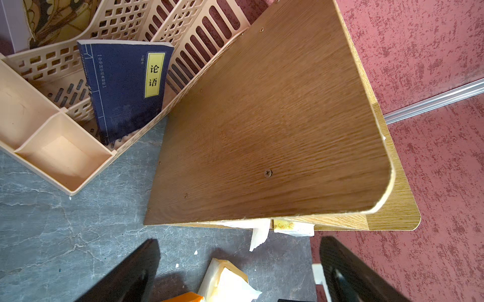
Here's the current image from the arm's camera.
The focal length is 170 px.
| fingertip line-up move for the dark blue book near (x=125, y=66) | left 18.0 cm; up 7.7 cm |
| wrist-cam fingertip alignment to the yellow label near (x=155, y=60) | left 14.8 cm; up 8.5 cm |
